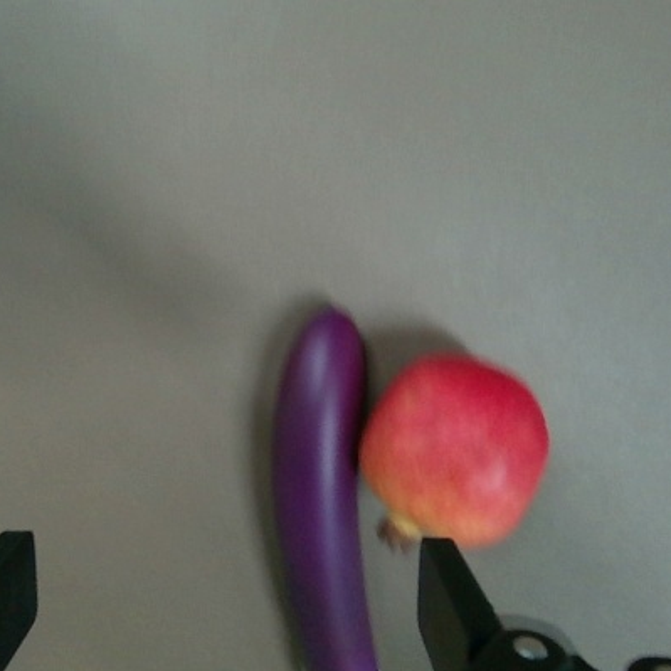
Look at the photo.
In a mirror-image copy of the picture, is the red fruit at (456, 431) farther right than the eggplant?
=> no
If a cloth were dragged sideways across the view toward the left, which would be the final one it met, the eggplant or the red fruit at (456, 431)?
=> the eggplant
